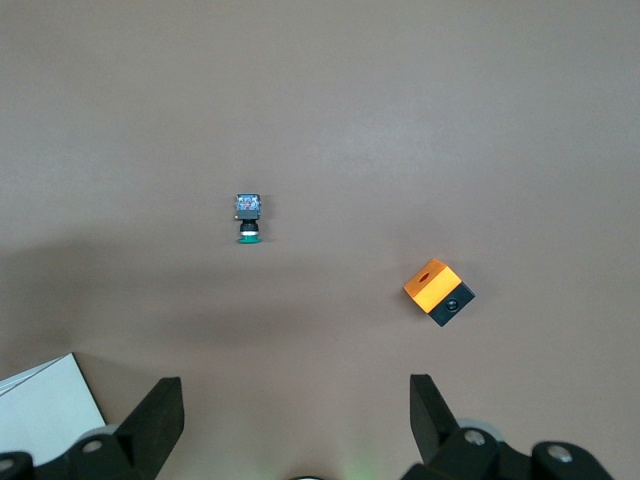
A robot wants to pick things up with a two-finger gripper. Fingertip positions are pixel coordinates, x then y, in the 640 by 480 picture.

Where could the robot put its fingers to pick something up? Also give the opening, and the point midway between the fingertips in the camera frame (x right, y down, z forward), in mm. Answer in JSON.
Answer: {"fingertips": [[233, 218], [267, 218]], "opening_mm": 56, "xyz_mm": [-118, -38, 635]}

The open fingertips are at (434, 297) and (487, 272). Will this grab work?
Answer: No

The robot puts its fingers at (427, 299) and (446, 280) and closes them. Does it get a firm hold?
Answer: No

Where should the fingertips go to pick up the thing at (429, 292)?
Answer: [[412, 304], [464, 278]]

